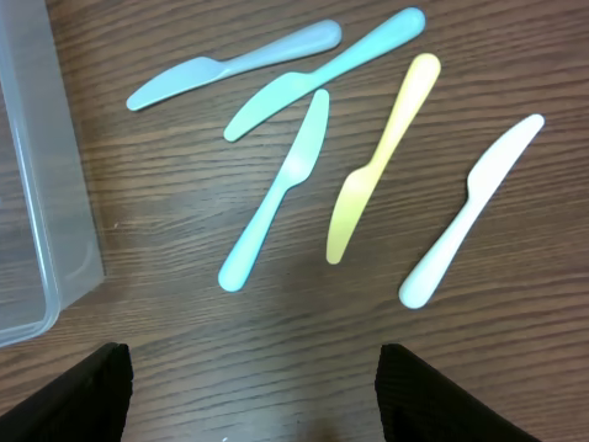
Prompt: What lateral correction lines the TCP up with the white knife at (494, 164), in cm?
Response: right by 18.6

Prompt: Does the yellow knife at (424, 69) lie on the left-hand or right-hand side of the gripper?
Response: right

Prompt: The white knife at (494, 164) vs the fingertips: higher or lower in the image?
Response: higher

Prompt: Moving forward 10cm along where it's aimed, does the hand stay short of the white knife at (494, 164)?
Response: yes

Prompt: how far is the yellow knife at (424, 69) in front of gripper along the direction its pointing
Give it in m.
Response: 0.247

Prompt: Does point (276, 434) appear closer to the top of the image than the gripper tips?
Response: no

